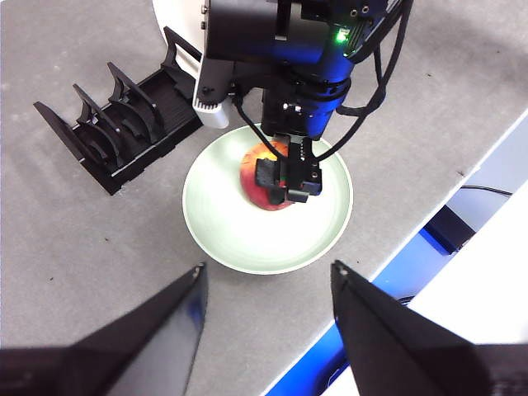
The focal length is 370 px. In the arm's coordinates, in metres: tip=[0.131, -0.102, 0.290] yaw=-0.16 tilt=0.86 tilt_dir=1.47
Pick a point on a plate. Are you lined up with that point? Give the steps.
Plate: pixel (248, 239)
Spot straight below the gripper: (295, 367)
Gap right in the picture ≈ -0.048 m
Gap up in the picture ≈ 0.137 m
Picture right, in the arm's axes = (cos(yaw), sin(yaw)) = (cos(-0.16), sin(-0.16)) = (0.987, -0.159)
Picture up, in the arm's axes = (-sin(yaw), cos(yaw)) = (0.159, 0.987)
Move = gap right × picture right + gap up × picture up = -0.048 × (0.987, -0.159) + 0.137 × (0.159, 0.987) = (-0.026, 0.143) m
Target = tip + move = (0.131, -0.102) + (-0.026, 0.143) = (0.105, 0.041) m
Length of the move = √((-0.026)² + 0.143²) = 0.145 m
Lined up (within 0.02 m)? 0.145 ≥ 0.02, so no
